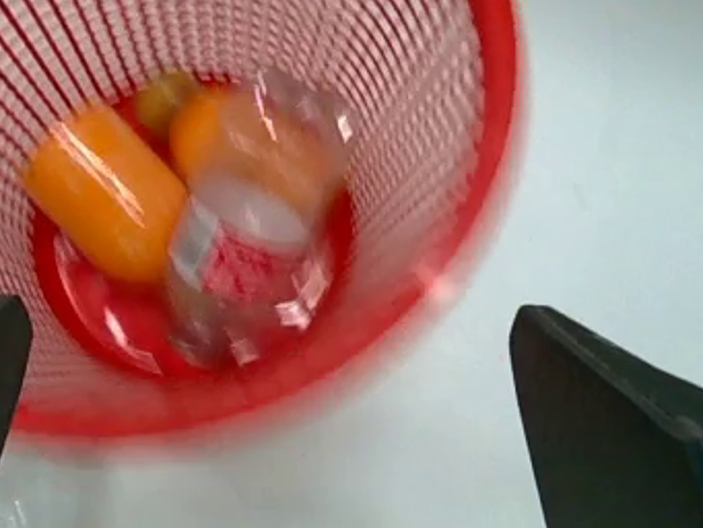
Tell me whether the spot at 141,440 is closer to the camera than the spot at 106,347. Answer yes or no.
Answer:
yes
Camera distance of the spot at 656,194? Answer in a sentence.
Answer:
It's 19.5 in away.
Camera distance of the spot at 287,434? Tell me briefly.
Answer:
Roughly 17.4 in.
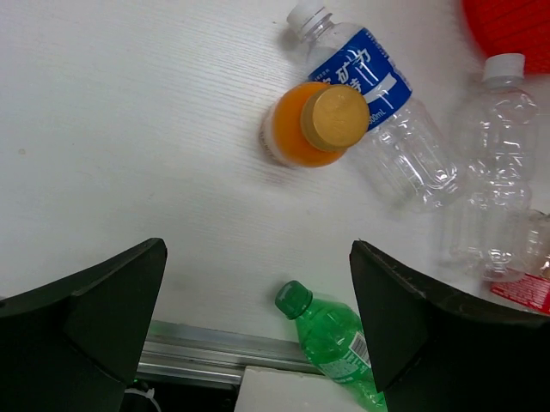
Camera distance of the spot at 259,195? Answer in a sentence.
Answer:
It's 12.5 in away.
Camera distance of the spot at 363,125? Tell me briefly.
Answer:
Roughly 8.1 in.
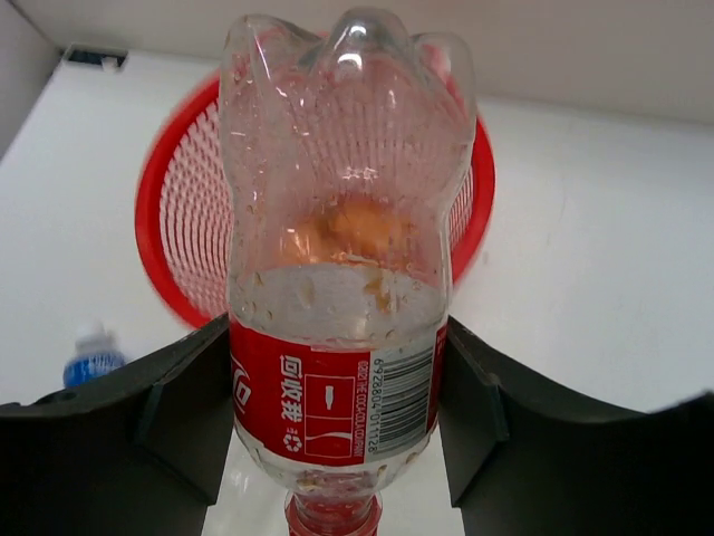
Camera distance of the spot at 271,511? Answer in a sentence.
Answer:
It's 17.1 in away.
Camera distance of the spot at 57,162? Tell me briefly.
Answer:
Roughly 25.2 in.
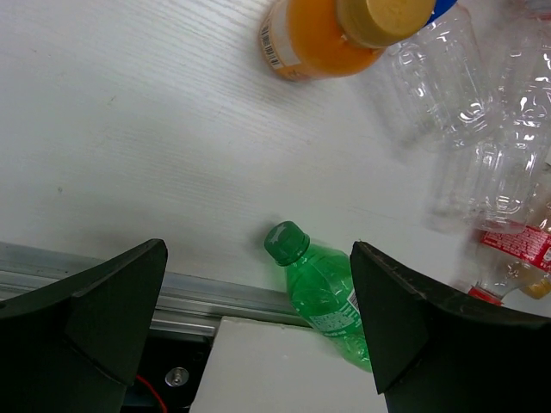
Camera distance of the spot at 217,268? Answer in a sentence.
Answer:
It's 11.1 in away.
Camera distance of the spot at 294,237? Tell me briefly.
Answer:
Roughly 9.8 in.
